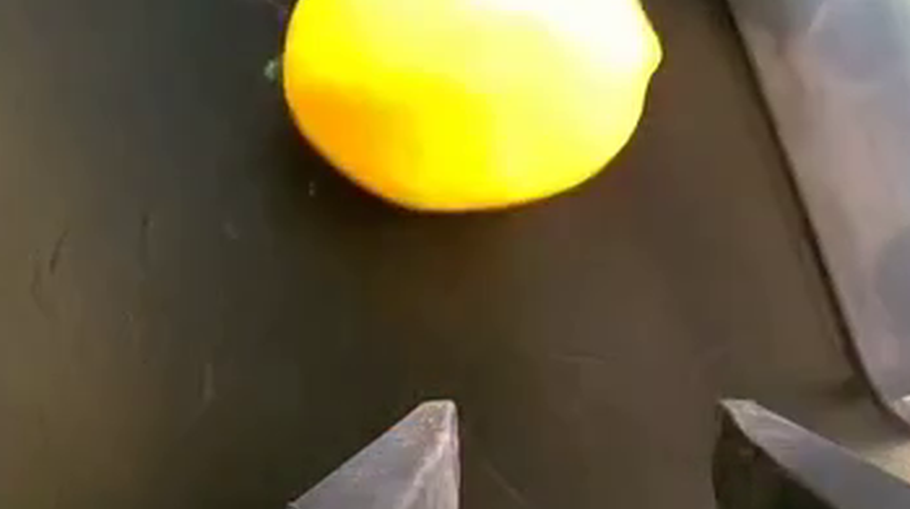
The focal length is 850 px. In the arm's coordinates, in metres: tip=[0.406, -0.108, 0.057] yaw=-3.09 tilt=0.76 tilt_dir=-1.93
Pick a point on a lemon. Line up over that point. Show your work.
Lemon: pixel (469, 53)
Going straight down, the gripper lands at: (460, 484)
Error right in the image: about -0.015 m
Error up in the image: about 0.065 m
Image right, in the arm's axes = (cos(yaw), sin(yaw)) = (cos(-3.09), sin(-3.09)) = (-0.999, -0.052)
Image up, in the arm's axes = (-sin(yaw), cos(yaw)) = (0.052, -0.999)
Move = error right * image right + error up * image up = -0.015 * (-0.999, -0.052) + 0.065 * (0.052, -0.999) = (0.018, -0.064) m
New position = tip + move = (0.406, -0.108) + (0.018, -0.064) = (0.424, -0.172) m
Length of the move = sqrt(0.018^2 + (-0.064)^2) = 0.066 m
Lined up to begin with (within 0.02 m)? 0.066 >= 0.02, so no
